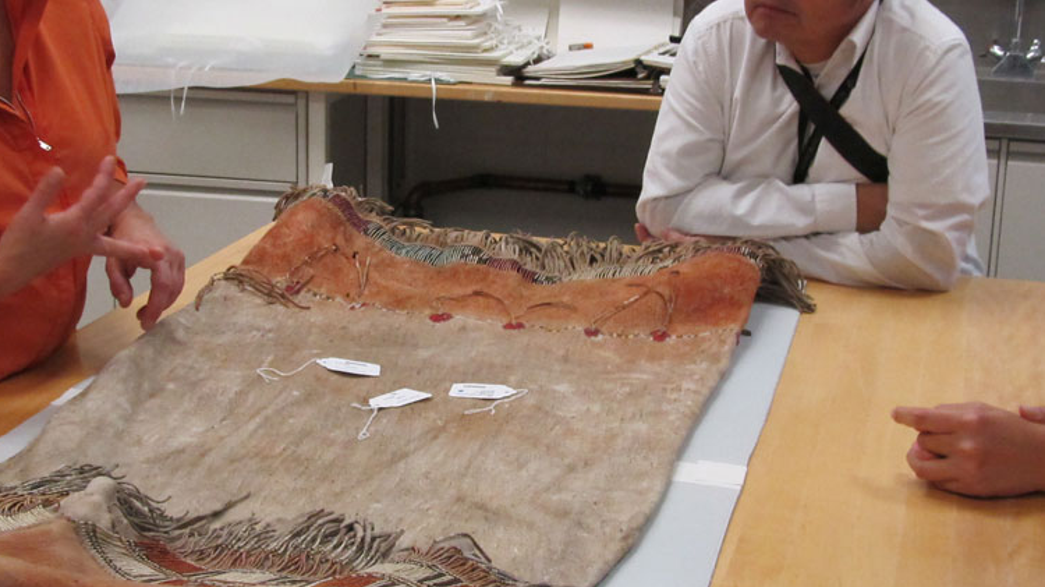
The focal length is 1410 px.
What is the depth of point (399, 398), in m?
1.452
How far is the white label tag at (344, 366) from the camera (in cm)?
153.0
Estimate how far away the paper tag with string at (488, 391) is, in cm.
147.5
